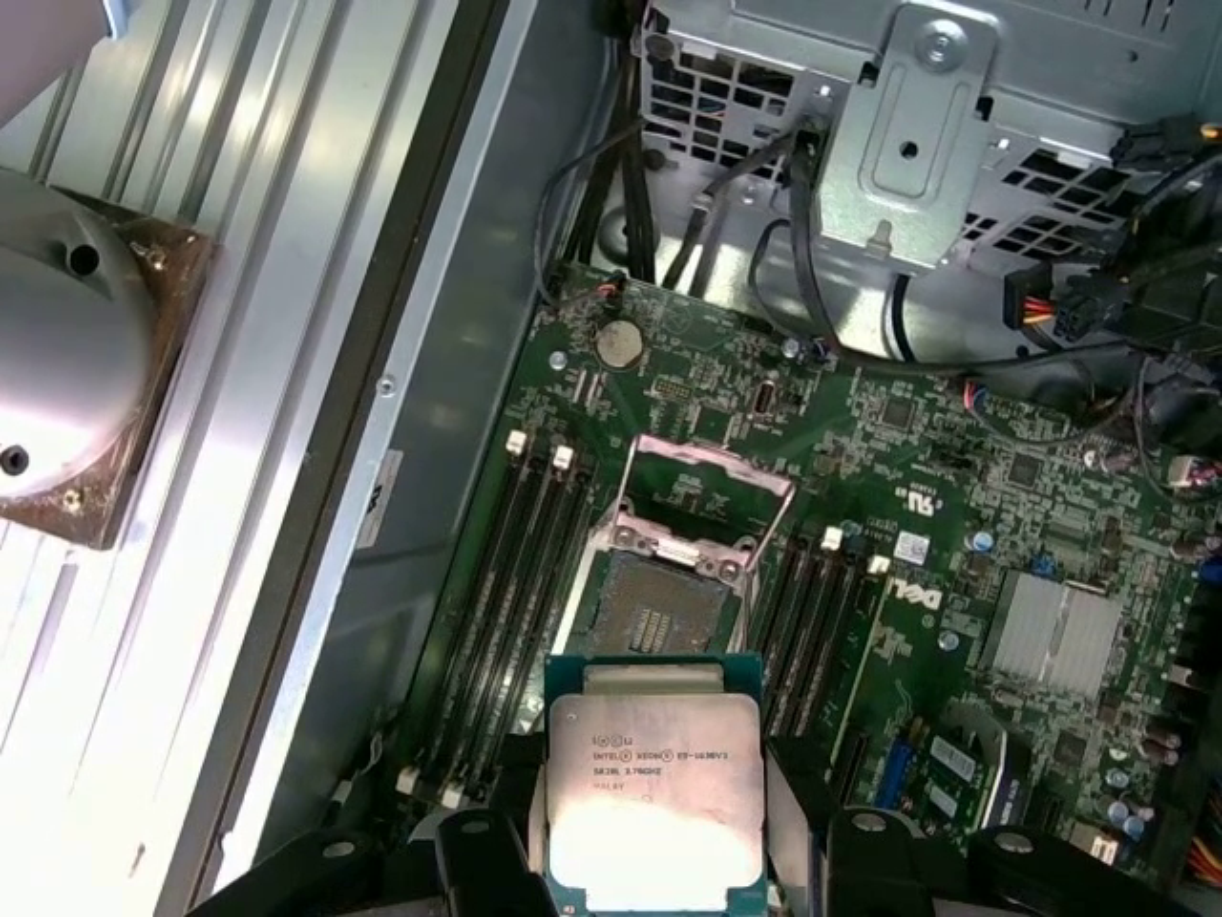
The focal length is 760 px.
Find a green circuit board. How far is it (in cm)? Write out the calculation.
Location: (902, 478)
Edges: (468, 520), (1141, 735)
Apparent size = √((1141 − 468)² + (735 − 520)²) = 707 px
Physical size ≈ 29.8 cm
Distance from the camera = focal length × physical size / apparent size = 760 × 29.8 / 707 = 32.0 cm
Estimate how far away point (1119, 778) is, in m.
0.31
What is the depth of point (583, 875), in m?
0.14
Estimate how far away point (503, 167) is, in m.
0.23
